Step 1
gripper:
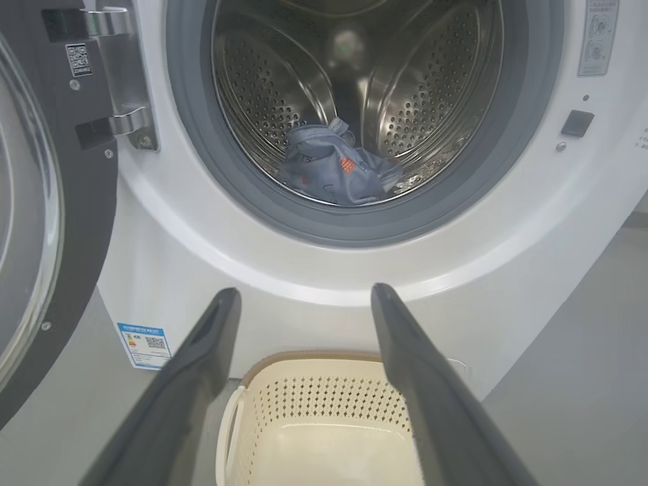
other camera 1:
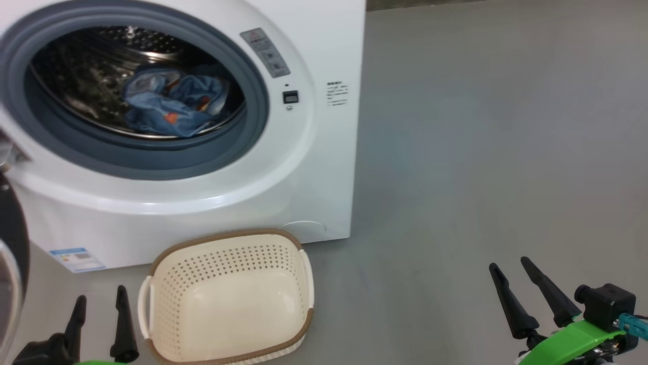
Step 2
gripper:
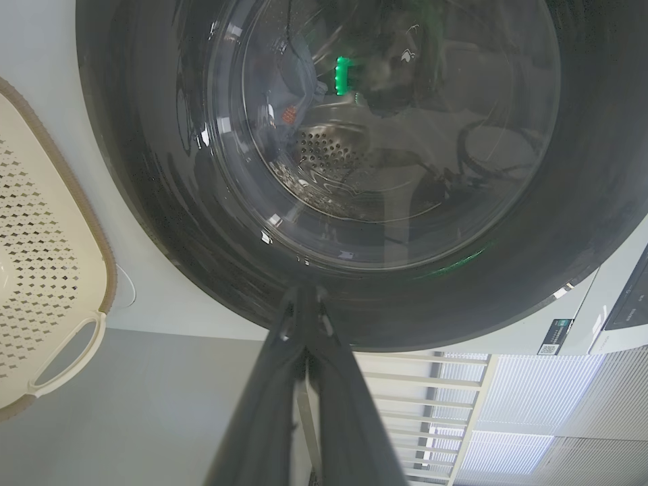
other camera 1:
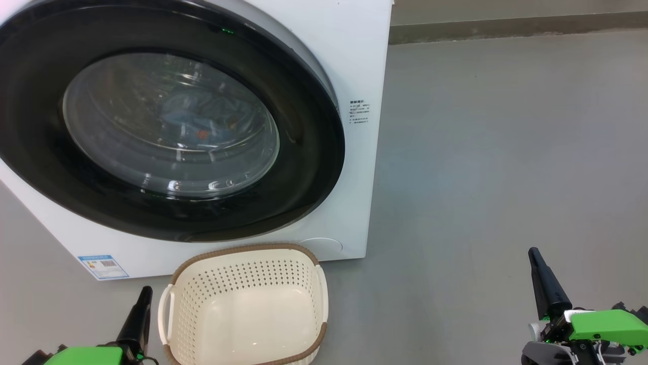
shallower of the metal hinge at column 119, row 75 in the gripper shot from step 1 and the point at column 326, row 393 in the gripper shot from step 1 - the metal hinge at column 119, row 75 in the gripper shot from step 1
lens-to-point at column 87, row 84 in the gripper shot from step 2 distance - 25.1 cm
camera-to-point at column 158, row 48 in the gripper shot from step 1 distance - 24.8 cm
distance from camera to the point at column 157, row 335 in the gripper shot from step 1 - 46.0 cm
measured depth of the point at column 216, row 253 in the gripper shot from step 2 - 33.2 cm
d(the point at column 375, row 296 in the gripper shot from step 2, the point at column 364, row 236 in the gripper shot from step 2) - 6.3 cm
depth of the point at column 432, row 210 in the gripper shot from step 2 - 33.9 cm
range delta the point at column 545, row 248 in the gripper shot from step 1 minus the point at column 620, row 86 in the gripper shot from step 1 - 8.9 cm
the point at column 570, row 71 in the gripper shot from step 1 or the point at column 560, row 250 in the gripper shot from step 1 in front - the point at column 570, row 71 in the gripper shot from step 1
